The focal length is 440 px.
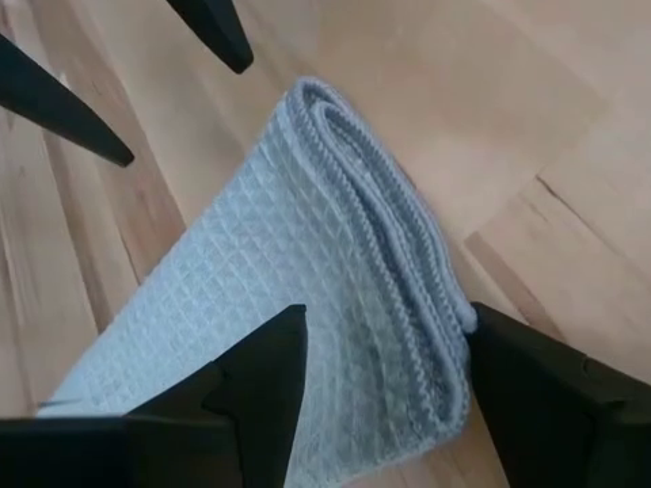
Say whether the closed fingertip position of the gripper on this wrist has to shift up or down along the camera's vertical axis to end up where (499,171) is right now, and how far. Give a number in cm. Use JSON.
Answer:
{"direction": "up", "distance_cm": 3.8}

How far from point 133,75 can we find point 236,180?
134 mm

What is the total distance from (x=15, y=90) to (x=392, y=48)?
4.02 inches

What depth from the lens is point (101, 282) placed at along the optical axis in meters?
0.236

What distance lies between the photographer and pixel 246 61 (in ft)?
0.448

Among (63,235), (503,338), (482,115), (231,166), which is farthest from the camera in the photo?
(63,235)

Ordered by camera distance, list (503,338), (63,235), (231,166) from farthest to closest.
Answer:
(63,235) > (231,166) > (503,338)

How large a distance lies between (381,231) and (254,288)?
0.163 feet

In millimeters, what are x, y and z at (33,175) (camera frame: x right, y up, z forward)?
(-203, 48, 316)

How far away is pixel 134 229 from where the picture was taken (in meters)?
0.220

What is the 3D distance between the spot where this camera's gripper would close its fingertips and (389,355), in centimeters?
0.9

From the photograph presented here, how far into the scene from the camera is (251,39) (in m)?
0.180

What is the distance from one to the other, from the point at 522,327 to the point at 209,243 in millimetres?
110

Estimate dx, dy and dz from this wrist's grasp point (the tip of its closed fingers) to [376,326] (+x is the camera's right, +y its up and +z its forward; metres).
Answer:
(-0.004, -0.002, 0.005)

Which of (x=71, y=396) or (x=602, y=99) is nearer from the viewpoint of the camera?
(x=602, y=99)

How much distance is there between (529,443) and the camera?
0.073m

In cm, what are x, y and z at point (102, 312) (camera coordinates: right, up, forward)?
(-11.5, -3.5, 23.2)

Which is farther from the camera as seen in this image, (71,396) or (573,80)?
(71,396)

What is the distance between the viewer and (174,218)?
0.200 meters

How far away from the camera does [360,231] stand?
0.117m

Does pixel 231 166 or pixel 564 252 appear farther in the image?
pixel 231 166

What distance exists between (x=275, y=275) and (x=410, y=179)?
0.050m

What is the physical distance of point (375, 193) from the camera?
118 millimetres

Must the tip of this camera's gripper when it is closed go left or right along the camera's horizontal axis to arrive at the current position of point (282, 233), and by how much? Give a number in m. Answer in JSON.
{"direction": "left", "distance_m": 0.030}

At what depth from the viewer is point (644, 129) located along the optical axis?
0.091 metres

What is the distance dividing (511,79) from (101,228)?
217 millimetres

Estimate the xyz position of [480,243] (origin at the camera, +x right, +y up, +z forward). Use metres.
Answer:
(0.040, 0.000, 0.111)
